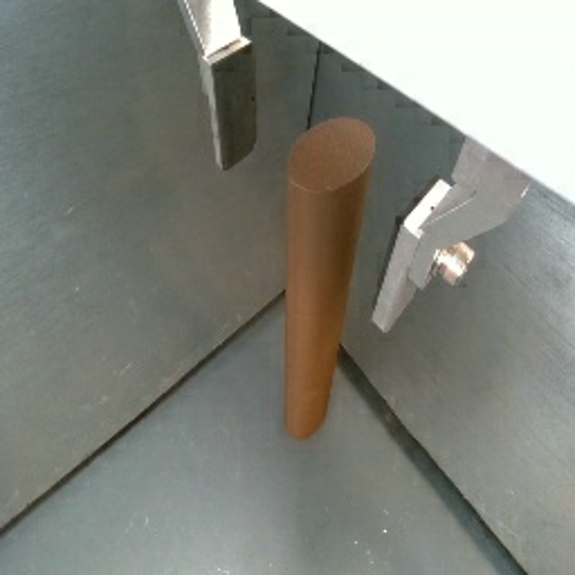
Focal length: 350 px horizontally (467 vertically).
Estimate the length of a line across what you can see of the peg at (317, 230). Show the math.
True span ≈ 13.0 cm
Opposite edges: (285, 410), (338, 120)
Apparent span = sqrt((338 - 285)^2 + (410 - 120)^2) = 295 px
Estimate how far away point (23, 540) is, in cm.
19.5
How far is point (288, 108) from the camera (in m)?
0.261
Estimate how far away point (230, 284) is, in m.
0.246
